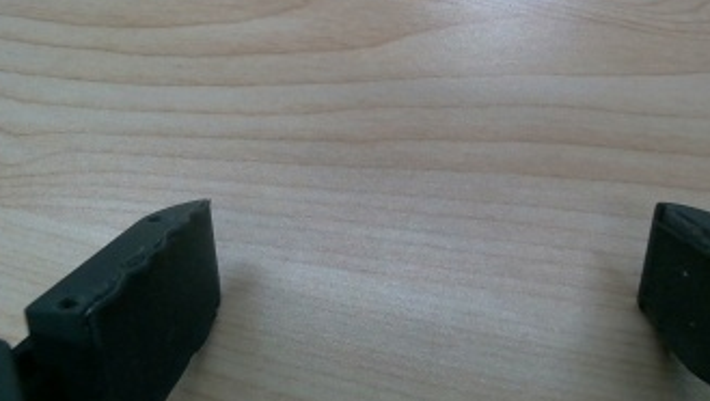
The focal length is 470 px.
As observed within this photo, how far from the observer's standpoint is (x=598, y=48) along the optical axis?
0.13 metres

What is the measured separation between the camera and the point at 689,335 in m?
0.07

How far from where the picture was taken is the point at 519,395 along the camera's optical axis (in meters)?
0.09

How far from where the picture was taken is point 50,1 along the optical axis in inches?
5.78

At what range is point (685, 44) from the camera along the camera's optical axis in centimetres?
12.6

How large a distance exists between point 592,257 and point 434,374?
0.143 feet

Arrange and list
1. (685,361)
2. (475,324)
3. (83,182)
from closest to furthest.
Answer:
(685,361) → (475,324) → (83,182)

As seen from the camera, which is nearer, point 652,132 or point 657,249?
point 657,249

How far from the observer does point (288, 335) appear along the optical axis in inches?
3.86

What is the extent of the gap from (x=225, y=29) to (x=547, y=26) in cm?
9.3

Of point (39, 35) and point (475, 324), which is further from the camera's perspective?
point (39, 35)

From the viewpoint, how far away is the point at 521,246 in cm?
10.3

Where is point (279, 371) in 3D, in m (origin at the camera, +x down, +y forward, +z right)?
(0.034, 0.095, -0.015)

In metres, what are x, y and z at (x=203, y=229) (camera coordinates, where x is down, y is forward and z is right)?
(0.005, 0.083, -0.026)

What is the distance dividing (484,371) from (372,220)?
0.131 ft

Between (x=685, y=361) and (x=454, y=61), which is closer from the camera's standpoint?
(x=685, y=361)

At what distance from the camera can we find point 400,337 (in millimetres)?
96

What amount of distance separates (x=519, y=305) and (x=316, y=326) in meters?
0.04

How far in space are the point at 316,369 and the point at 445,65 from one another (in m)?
0.08

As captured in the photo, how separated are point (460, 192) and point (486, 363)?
39 millimetres

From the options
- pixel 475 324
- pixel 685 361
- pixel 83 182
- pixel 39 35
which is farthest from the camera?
pixel 39 35

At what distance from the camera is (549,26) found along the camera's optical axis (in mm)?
132

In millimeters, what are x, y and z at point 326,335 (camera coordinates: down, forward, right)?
(28, 97, -6)
